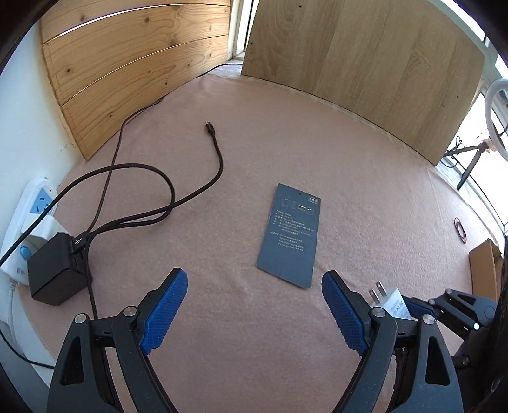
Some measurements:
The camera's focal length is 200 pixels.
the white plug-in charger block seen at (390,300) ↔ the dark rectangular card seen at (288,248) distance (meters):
0.109
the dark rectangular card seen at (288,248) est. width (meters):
0.050
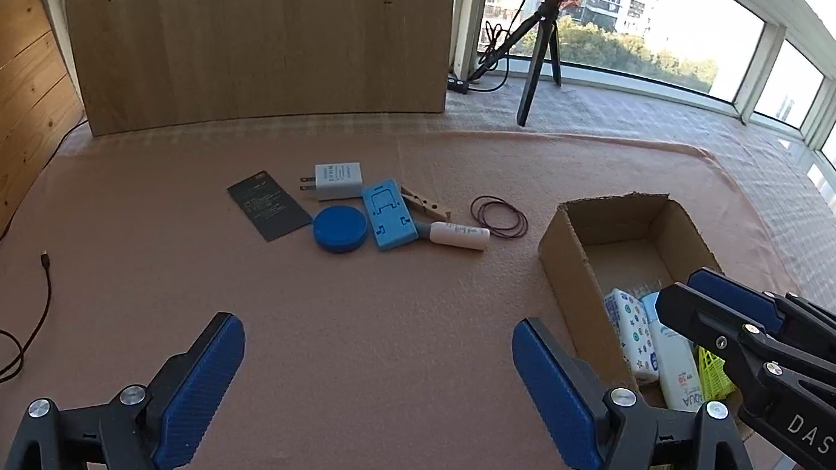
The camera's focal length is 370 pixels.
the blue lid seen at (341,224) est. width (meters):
0.050
